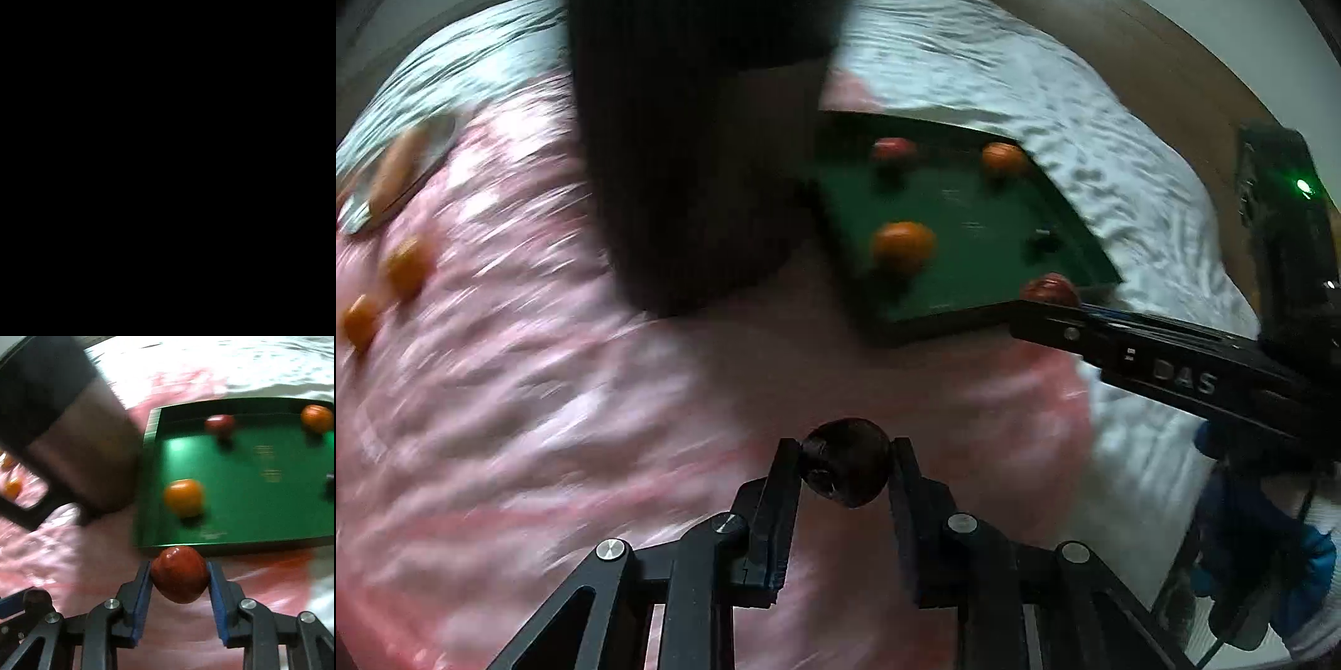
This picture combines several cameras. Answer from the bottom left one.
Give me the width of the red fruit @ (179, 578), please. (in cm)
approximately 3.4 cm
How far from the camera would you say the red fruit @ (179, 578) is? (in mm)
approximately 100 mm
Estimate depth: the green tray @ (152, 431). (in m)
approximately 0.256 m
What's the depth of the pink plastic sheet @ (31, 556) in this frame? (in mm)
approximately 228 mm
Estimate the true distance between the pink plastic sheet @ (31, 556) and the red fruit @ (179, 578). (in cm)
approximately 25.0 cm
